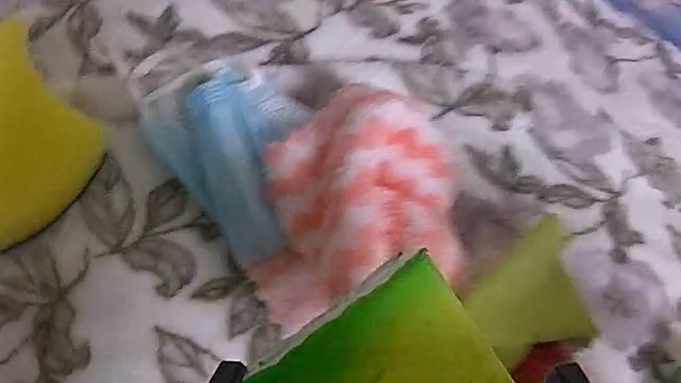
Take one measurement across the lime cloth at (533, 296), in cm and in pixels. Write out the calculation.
Real size ≈ 4.3 cm
Edges: (505, 253), (565, 344)
Apparent size = sqrt((565 - 505)^2 + (344 - 253)^2) = 109 px
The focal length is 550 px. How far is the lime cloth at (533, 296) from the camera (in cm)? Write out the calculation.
Distance from the camera = focal length * real size / apparent size = 550 * 4.3 / 109 = 21.7 cm
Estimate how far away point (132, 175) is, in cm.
23.5
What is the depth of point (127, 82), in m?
0.250
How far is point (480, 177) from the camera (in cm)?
29.2
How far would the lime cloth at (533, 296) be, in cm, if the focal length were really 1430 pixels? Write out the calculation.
Distance from the camera = focal length * real size / apparent size = 1430 * 4.3 / 109 = 56.4 cm
